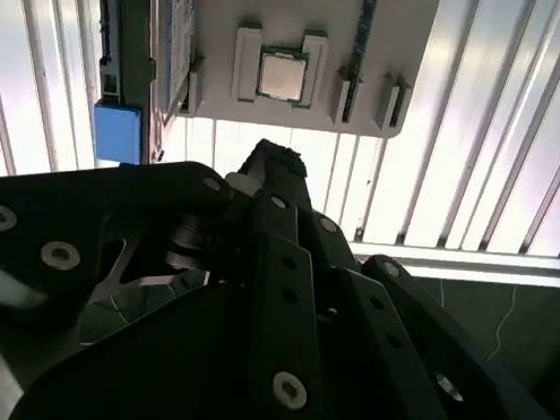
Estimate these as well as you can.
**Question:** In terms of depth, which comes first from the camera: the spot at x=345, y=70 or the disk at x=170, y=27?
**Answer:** the disk at x=170, y=27

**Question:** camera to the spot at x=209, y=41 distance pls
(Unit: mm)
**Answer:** 320mm

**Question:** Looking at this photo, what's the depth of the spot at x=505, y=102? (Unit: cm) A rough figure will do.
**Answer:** 37cm

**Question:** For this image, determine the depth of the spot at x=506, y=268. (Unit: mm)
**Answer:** 463mm

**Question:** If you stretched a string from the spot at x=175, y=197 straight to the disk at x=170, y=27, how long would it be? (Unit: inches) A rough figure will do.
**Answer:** 6in

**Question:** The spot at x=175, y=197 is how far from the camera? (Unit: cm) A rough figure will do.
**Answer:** 10cm

